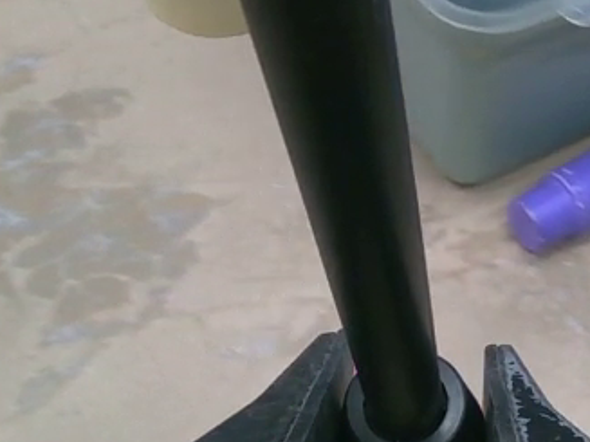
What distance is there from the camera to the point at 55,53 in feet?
1.429

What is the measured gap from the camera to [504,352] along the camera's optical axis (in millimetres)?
131

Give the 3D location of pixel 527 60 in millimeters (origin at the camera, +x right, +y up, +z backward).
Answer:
(87, 61, -282)

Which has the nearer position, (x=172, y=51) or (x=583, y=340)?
(x=583, y=340)

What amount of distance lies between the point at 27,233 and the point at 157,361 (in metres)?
0.090

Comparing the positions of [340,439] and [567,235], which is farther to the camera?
[567,235]

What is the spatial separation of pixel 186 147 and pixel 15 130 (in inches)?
3.21

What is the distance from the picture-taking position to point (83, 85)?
41.8 centimetres

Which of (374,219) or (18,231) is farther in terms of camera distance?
(18,231)

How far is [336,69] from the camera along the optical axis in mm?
69

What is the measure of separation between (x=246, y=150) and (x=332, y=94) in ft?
1.027

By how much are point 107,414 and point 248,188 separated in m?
0.116

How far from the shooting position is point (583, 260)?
1.067 feet

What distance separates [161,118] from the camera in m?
0.400

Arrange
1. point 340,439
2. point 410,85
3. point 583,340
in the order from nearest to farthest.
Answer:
point 340,439 < point 583,340 < point 410,85

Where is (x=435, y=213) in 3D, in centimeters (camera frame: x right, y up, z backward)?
(6.4, 0.3, -34.8)

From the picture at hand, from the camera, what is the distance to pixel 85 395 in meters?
0.312

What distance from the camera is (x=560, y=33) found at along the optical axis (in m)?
0.270

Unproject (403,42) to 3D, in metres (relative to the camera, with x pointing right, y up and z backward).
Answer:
(0.044, 0.072, -0.314)

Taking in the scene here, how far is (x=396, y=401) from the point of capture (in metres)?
0.111

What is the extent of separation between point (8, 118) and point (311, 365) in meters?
0.322

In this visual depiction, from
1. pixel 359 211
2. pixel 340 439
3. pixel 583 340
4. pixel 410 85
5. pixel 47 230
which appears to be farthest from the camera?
pixel 47 230

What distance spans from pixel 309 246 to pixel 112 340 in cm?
8.7
